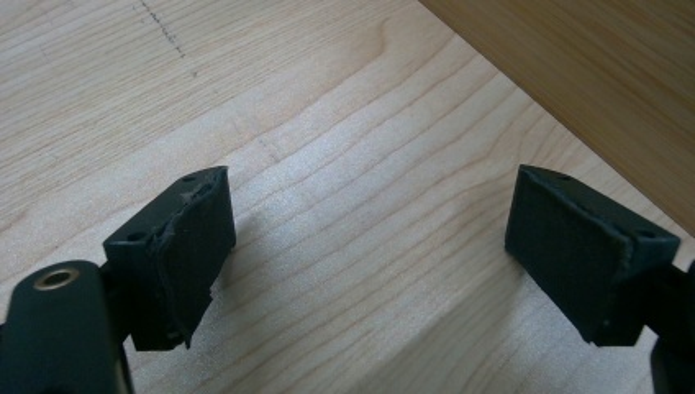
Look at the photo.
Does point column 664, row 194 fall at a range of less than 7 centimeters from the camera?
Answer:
nope
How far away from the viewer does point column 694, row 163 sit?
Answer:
9.0 centimeters
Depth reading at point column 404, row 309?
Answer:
9.3 centimeters
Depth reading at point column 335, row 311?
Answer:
9.2 centimeters
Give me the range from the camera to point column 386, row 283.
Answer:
9.5 centimeters
